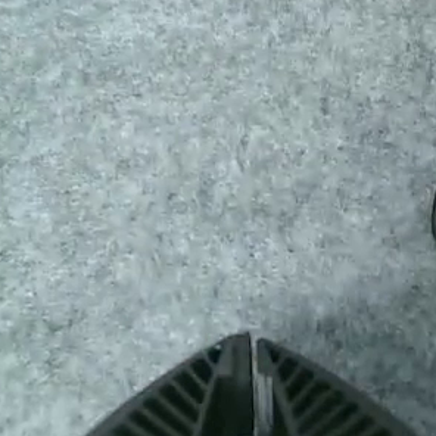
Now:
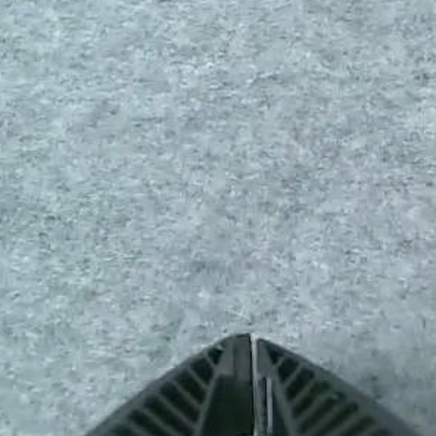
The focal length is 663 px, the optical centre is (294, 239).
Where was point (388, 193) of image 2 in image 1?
[96, 117]
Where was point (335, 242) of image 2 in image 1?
[49, 185]
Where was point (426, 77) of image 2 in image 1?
out of view
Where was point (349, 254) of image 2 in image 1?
[68, 192]
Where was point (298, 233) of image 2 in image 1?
[7, 188]
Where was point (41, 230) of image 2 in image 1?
out of view
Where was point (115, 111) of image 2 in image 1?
out of view
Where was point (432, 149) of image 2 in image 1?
[133, 57]
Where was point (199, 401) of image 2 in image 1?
on the gripper
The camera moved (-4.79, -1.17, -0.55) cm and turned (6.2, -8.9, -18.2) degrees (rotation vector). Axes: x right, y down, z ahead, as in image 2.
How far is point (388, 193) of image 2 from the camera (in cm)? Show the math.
In image 1: (96, 117)
Lens distortion: small
With the camera's turn undone = (96, 117) rotated by (-6.2, 8.9, 18.2) degrees = (239, 154)
Shift in x = 239 - 388 = -149 px
Pixels from centre = 239 - 294 = -55 px
Depth = (focal length * move right - pixels from centre * move ahead) / shift = (663 * (-4.79) - (-55) * (-0.55)) / (-149) = (-3175.77 - 30.25) / (-149) = -3206.02 / (-149) = 21.5 cm
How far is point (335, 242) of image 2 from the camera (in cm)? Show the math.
In image 1: (49, 185)
Lens distortion: small
With the camera's turn undone = (49, 185) rotated by (-6.2, 8.9, 18.2) degrees = (177, 202)
Shift in x = 177 - 335 = -158 px
Pixels from centre = 177 - 294 = -117 px
Depth = (focal length * move right - pixels from centre * move ahead) / shift = (663 * (-4.79) - (-117) * (-0.55)) / (-158) = (-3175.77 - 64.35) / (-158) = -3240.12 / (-158) = 20.5 cm
